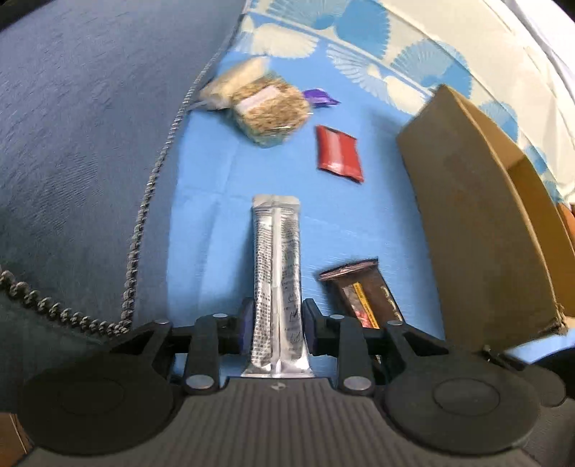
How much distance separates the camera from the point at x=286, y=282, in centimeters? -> Roughly 16.2 centimeters.
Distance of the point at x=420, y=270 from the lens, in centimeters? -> About 26.4 centimeters from the camera.
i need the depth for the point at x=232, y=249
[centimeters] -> About 20.0 centimeters from the camera.
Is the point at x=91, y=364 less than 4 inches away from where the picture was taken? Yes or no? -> yes
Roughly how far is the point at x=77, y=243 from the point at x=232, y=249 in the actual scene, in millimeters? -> Estimated: 128 millimeters.
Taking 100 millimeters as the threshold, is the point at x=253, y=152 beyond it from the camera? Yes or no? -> yes
